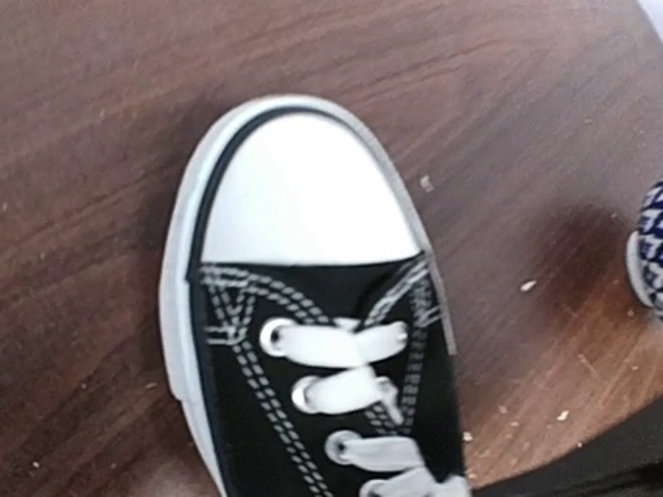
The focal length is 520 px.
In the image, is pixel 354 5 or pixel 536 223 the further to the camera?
pixel 536 223

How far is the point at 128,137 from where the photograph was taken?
159 millimetres

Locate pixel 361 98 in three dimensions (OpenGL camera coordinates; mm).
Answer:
(12, 61, -209)

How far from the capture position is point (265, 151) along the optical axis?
138mm

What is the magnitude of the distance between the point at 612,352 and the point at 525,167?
4.33 inches

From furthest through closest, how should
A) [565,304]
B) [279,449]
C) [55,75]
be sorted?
[565,304]
[55,75]
[279,449]

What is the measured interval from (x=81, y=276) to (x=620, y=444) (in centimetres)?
14.8

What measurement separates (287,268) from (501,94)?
0.179m

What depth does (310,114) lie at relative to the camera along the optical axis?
0.146m

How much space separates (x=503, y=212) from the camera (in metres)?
0.232

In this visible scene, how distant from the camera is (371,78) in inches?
8.41

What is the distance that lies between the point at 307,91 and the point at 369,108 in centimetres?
2.8

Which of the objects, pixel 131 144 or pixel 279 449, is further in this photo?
pixel 131 144

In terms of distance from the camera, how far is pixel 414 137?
8.52 inches

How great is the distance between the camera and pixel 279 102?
0.475ft

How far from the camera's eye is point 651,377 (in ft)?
0.881

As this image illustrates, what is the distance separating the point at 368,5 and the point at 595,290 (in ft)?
0.602

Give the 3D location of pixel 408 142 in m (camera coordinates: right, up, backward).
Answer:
(0.032, 0.044, -0.214)

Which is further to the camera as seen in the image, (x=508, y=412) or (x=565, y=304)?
(x=565, y=304)

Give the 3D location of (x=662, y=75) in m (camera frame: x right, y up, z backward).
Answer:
(0.291, 0.159, -0.387)

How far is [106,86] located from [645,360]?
0.306 meters

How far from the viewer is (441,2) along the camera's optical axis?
0.826 feet

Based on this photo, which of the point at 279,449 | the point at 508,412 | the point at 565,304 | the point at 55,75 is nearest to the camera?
the point at 279,449
